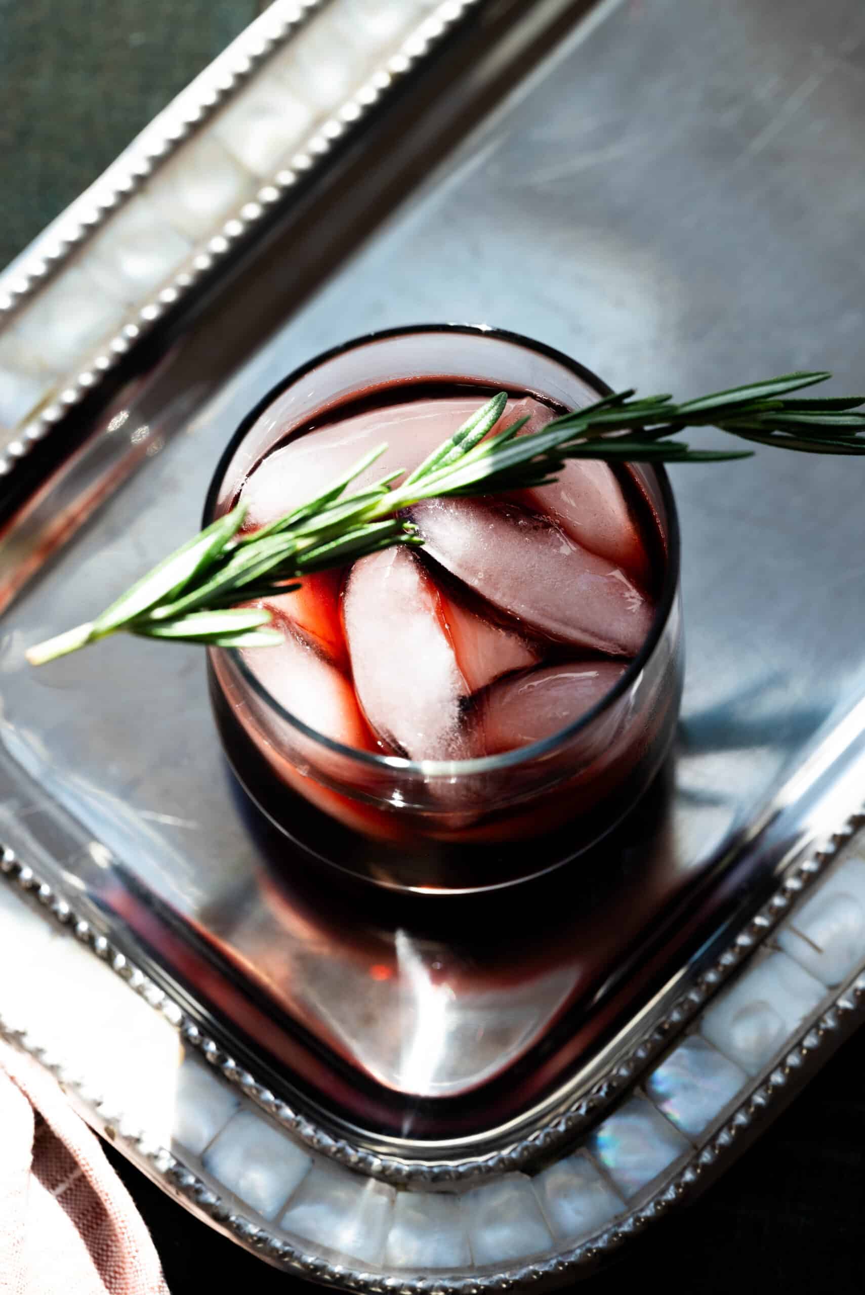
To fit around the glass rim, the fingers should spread 8.2 cm.
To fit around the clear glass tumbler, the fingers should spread 8.8 cm.
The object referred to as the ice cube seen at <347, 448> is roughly 4.9 cm long.
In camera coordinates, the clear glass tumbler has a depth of 33.8 cm.
